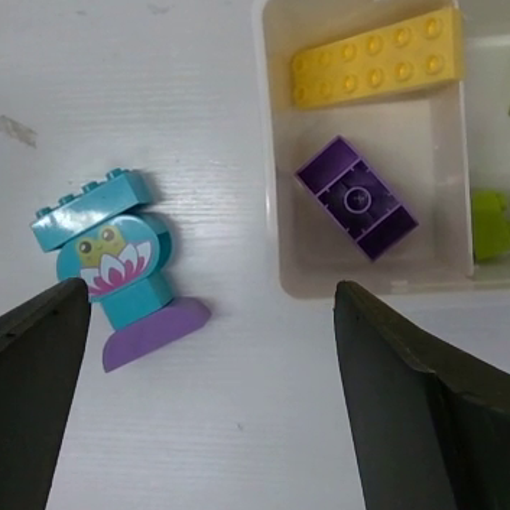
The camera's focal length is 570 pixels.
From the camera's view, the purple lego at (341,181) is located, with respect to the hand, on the right.
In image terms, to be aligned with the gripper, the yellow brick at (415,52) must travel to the left.
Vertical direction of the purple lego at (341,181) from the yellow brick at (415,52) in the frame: down
